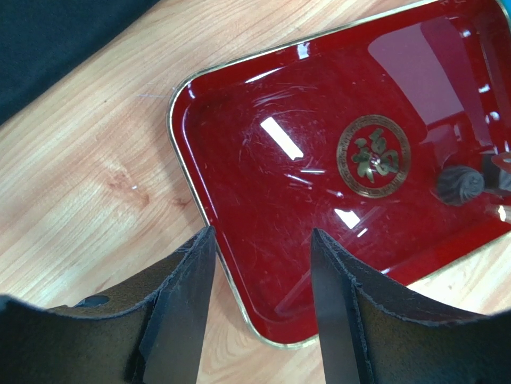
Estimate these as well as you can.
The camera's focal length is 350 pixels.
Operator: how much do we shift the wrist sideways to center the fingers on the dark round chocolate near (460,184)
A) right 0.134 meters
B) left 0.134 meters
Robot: A) right 0.134 meters
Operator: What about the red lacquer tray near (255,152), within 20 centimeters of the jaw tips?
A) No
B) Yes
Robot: B) Yes
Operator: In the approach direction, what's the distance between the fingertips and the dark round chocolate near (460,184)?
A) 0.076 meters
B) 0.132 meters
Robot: A) 0.076 meters
